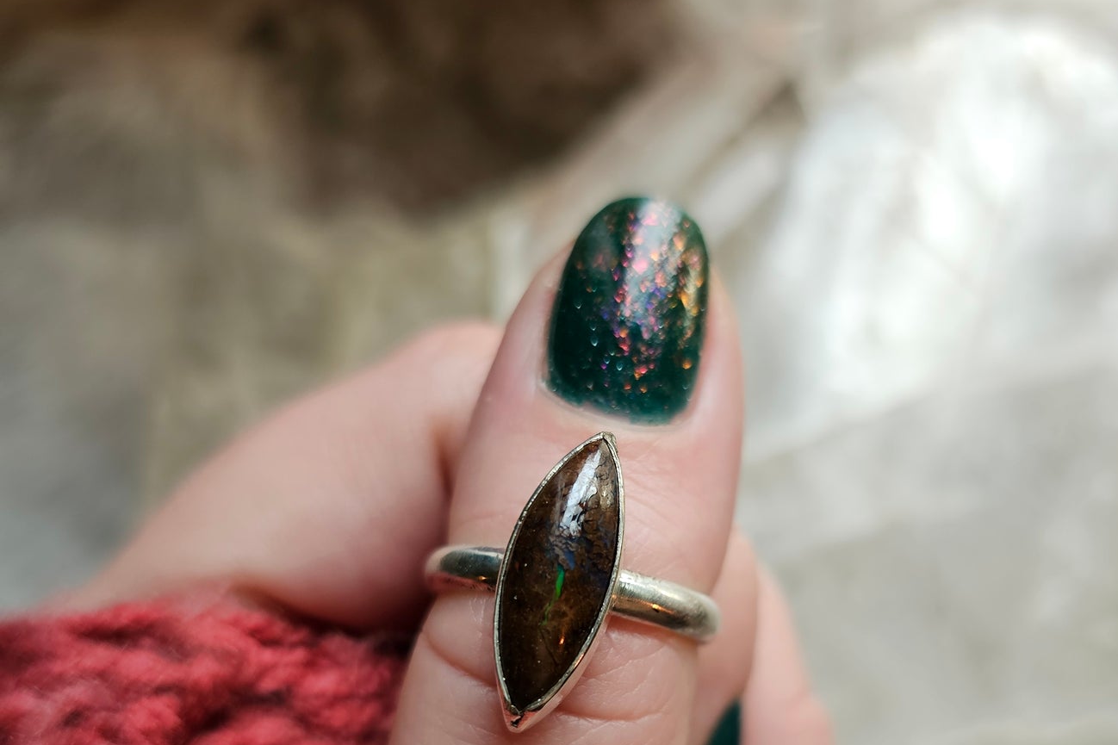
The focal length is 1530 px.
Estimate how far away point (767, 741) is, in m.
0.147
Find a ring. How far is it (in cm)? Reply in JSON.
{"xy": [567, 582], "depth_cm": 10.7}
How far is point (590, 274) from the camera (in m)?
0.116
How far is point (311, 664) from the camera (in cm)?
13.1
